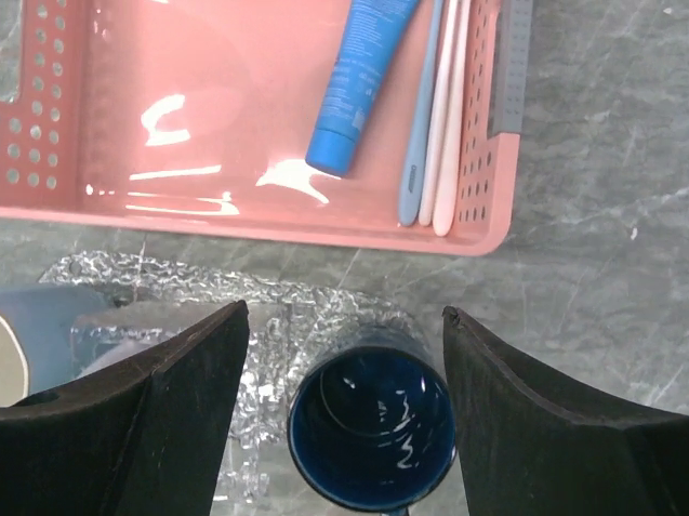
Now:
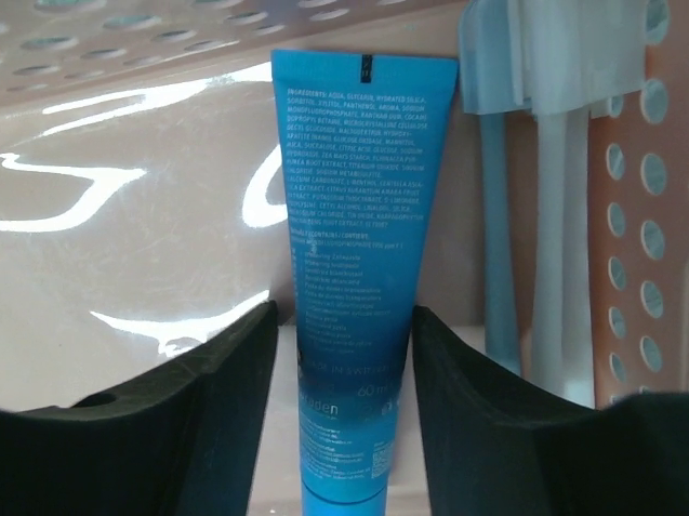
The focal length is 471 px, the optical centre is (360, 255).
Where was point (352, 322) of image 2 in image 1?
[366, 42]
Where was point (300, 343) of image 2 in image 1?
[339, 53]
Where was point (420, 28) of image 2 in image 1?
out of view
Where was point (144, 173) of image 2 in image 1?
out of view
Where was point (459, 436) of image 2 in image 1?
on the gripper
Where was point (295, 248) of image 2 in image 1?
[351, 13]
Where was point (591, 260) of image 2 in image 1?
[467, 59]
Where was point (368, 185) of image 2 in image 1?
out of view
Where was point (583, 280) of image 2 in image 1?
[462, 63]
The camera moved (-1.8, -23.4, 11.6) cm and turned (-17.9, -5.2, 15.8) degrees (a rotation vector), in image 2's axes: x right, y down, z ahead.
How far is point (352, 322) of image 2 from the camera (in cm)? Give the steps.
Same point in image 1: (366, 42)
Lens distortion: small
With the camera's turn undone = (366, 42) rotated by (17.9, 5.2, -15.8) degrees = (320, -168)
Shift in y = -168 - 322 = -490 px
Pixels from centre = -168 - 255 = -423 px
Depth = (focal length * move down - pixels from centre * move ahead) / shift = (471 * (-23.4) - (-423) * 11.6) / (-490) = (-11021.4 - (-4906.8)) / (-490) = -6114.6 / (-490) = 12.5 cm
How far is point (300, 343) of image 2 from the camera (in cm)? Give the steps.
Same point in image 1: (339, 53)
Lens distortion: small
With the camera's turn undone = (339, 53) rotated by (17.9, 5.2, -15.8) degrees = (293, -141)
Shift in y = -141 - 343 = -484 px
Pixels from centre = -141 - 255 = -396 px
Depth = (focal length * move down - pixels from centre * move ahead) / shift = (471 * (-23.4) - (-396) * 11.6) / (-484) = (-11021.4 - (-4593.6)) / (-484) = -6427.8 / (-484) = 13.3 cm
